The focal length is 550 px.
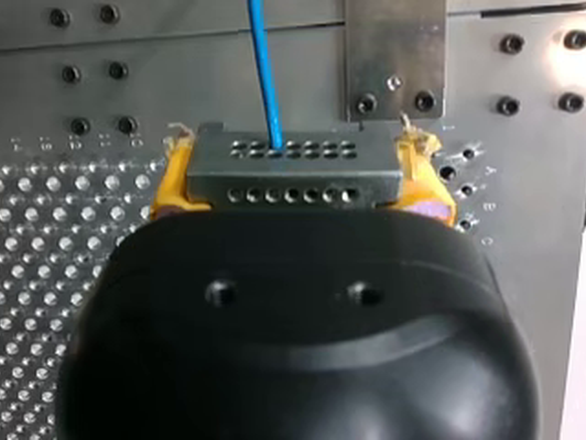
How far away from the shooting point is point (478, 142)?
0.993ft

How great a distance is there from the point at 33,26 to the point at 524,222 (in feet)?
0.995

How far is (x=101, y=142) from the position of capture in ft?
1.096

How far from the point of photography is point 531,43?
28.4 cm

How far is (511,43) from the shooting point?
0.285 metres

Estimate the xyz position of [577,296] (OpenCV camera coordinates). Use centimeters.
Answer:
(17.9, 4.8, 35.2)

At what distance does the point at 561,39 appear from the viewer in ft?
0.924

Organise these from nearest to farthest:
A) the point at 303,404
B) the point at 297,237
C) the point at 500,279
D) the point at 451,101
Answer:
the point at 303,404
the point at 297,237
the point at 451,101
the point at 500,279

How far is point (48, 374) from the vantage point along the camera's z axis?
1.307 ft

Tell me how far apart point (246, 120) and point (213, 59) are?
38 mm

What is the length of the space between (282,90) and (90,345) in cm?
25.0

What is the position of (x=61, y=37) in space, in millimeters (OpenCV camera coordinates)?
(-135, -106, 317)

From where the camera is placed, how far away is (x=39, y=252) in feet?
1.199

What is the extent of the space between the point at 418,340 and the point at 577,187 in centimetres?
27.0

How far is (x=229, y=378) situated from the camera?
0.068 metres

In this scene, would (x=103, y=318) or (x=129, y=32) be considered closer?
(x=103, y=318)

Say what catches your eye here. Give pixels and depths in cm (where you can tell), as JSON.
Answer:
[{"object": "blue cable", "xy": [266, 76]}, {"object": "grey connector", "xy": [295, 169], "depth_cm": 12.3}]

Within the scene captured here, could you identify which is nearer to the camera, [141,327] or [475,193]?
[141,327]
